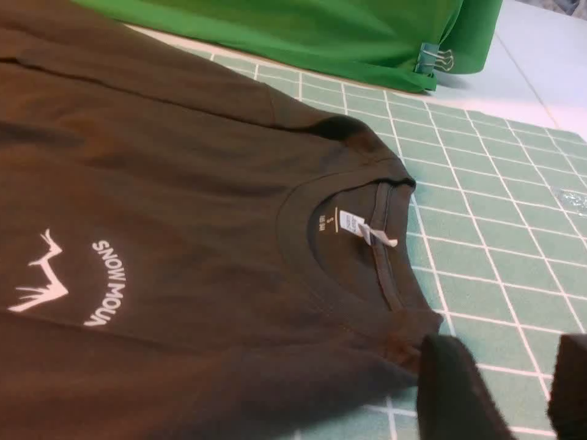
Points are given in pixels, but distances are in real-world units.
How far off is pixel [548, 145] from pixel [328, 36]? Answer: 275 mm
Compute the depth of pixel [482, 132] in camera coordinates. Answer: 602 mm
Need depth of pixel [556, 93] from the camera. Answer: 764 mm
